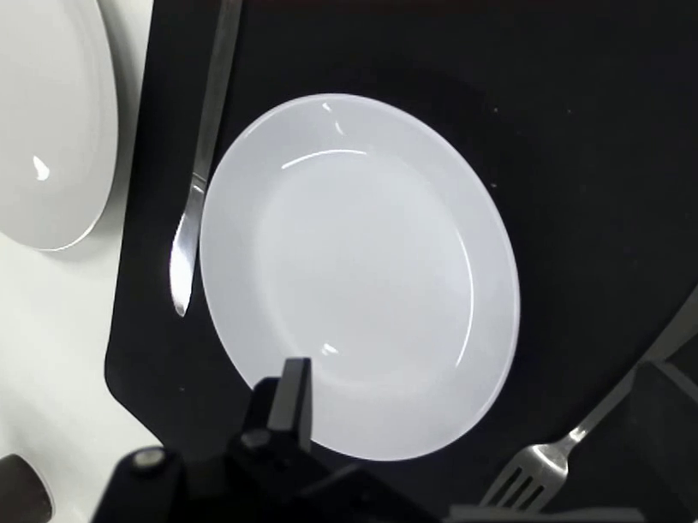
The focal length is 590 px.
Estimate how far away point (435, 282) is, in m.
0.281
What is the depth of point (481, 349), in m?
0.275
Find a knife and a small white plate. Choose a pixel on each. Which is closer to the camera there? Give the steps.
Knife: at (186, 240), depth ≈ 37.6 cm
Small white plate: at (357, 262), depth ≈ 30.3 cm
Comparison: 30.3 < 37.6
Closer: small white plate
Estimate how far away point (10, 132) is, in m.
0.439
